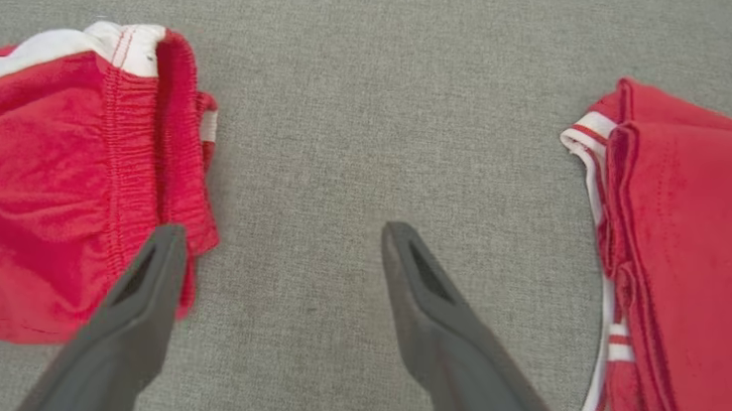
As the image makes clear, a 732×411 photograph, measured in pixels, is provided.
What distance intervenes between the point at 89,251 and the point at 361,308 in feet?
0.356

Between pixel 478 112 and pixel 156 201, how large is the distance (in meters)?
0.160

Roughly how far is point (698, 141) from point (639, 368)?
3.77 inches

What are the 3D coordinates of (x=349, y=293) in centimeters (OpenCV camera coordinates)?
(-0.7, 3.7, 21.1)

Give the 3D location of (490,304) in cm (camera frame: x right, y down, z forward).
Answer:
(5.1, 4.1, 21.6)

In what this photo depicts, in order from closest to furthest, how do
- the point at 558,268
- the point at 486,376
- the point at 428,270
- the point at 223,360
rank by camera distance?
the point at 486,376 < the point at 428,270 < the point at 223,360 < the point at 558,268

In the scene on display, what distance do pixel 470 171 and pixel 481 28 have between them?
0.305ft

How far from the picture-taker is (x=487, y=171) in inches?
9.48

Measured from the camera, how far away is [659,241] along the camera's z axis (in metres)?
0.212

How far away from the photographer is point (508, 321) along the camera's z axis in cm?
21.5

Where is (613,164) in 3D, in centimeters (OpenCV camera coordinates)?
(10.5, -1.8, 22.6)

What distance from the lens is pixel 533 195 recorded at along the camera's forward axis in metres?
0.239

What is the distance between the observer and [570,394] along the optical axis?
20.8cm

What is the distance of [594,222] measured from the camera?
23.7 centimetres

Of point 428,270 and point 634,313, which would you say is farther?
point 634,313

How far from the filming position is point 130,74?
0.557ft

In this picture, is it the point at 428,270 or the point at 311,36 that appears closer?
the point at 428,270

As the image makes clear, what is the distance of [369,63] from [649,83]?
0.147m

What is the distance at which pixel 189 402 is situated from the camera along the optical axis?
0.191 metres

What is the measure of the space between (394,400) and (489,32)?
0.197m

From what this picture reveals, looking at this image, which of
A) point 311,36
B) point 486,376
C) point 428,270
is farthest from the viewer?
point 311,36

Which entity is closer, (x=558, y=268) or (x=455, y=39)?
(x=558, y=268)

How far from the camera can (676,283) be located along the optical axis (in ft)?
0.671
